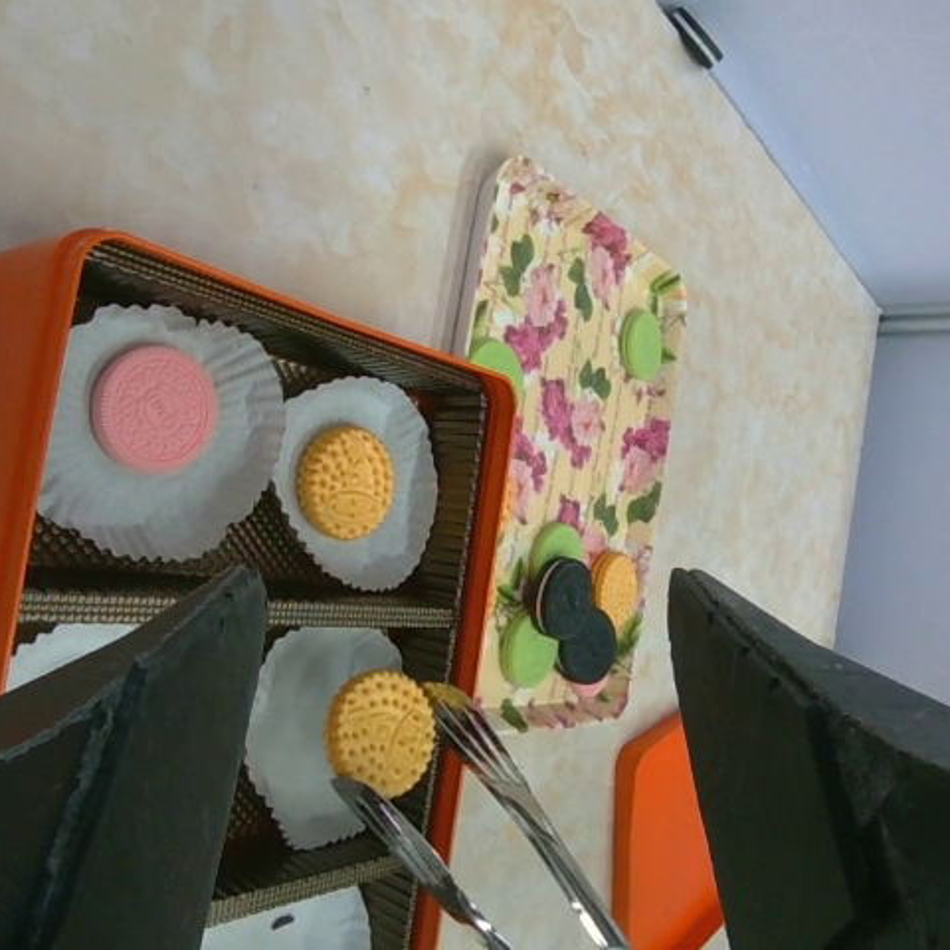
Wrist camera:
Operator: If you cropped inward from the left edge of this photo, which would be cut off first, the orange cookie at (x=382, y=733) or the pink cookie at (x=155, y=410)?
Robot: The pink cookie
Operator: To move the view from the paper liner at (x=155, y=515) over to the orange cookie at (x=382, y=733), should the frame pan right or left?
Robot: Right
Operator: To back off from the paper liner, should the gripper head left or right in the camera's view?
Robot: Right
Operator: If you swept your eyes down from the top edge of the picture, which of the orange cookie at (x=382, y=733) or the paper liner would you come to first?
Robot: The paper liner
